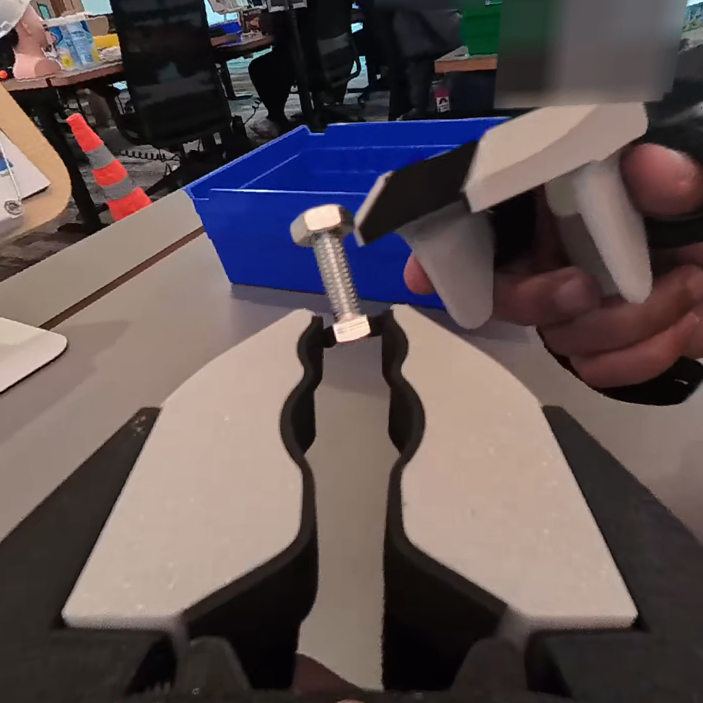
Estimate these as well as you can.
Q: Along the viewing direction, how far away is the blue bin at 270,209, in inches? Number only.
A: 18.4
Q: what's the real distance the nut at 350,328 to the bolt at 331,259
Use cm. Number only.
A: 1.8
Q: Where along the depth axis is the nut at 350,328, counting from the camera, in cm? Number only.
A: 13.0
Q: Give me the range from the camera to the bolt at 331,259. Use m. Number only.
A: 0.134
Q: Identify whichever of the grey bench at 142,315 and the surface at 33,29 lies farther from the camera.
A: surface at 33,29
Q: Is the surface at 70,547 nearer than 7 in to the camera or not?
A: yes
